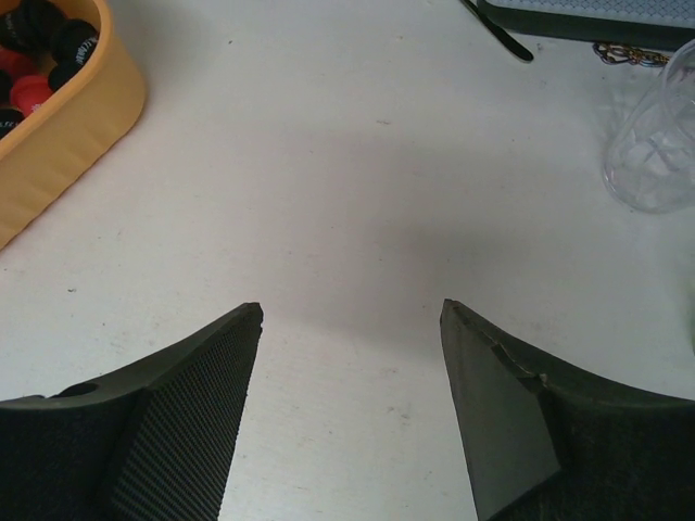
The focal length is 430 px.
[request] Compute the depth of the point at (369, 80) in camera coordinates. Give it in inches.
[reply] Its depth is about 11.7 in.
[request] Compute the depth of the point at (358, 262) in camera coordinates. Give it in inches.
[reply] Its depth is about 10.4 in.
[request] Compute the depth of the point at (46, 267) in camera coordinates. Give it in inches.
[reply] Its depth is about 10.9 in.
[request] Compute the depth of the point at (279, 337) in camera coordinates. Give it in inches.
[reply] Its depth is about 10.0 in.
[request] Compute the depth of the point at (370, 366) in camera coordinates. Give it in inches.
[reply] Its depth is about 9.7 in.
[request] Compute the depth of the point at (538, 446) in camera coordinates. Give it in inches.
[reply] Its depth is about 2.8 in.
